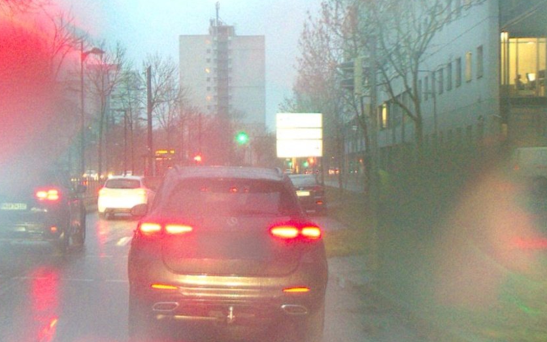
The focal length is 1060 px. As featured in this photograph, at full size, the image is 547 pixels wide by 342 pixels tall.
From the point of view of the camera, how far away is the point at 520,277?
13.3m

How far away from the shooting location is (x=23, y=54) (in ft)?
129

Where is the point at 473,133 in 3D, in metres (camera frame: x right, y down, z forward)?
(10.10, -1.81, 53.85)

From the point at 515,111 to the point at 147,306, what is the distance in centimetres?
4240

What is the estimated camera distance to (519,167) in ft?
146

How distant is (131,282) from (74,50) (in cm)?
3271

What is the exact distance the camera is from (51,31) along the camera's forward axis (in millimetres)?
40282

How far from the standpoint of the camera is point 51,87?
39893 millimetres

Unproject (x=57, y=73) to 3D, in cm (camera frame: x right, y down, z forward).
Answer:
(-818, -352, 3980)

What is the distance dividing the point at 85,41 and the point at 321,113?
89.8 ft

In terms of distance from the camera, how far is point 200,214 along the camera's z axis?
8938mm

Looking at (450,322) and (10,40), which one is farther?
(10,40)

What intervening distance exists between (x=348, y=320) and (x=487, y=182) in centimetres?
4094

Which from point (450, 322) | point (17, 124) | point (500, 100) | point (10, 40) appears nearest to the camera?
point (450, 322)

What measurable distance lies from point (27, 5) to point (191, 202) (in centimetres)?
1816

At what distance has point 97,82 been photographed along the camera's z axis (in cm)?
5063

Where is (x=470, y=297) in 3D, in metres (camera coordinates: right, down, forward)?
(2.25, 1.38, 12.16)

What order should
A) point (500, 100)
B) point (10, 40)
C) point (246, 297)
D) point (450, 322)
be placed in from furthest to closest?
point (500, 100) > point (10, 40) > point (450, 322) > point (246, 297)

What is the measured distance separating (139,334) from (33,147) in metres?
10.9

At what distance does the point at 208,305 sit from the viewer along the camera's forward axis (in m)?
8.90

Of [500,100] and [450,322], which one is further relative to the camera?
[500,100]

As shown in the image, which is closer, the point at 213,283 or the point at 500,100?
the point at 213,283

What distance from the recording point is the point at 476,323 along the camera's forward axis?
10281mm
